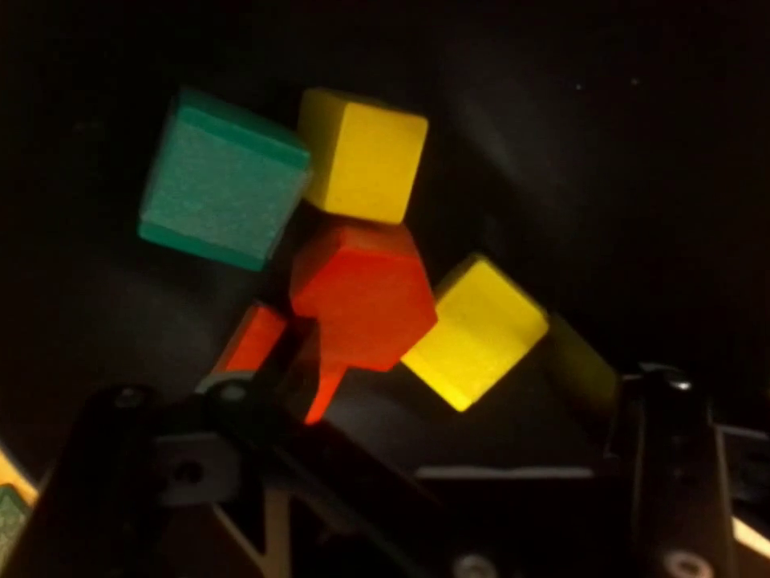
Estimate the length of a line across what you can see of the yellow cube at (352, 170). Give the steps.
True size ~ 2.7 cm
Edges: (343, 215), (367, 103)
Size in pixels = sqrt((367 - 343)**2 + (215 - 103)**2) = 115 px
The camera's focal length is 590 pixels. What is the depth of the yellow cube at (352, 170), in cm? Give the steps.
Distance from the camera = focal length * true size / size in pixels = 590 * 2.7 / 115 = 13.9 cm
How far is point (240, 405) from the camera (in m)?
0.112
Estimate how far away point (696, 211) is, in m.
0.137
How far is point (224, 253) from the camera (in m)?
0.142
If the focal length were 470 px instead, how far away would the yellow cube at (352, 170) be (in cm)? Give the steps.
Distance from the camera = focal length * true size / size in pixels = 470 * 2.7 / 115 = 11.0 cm
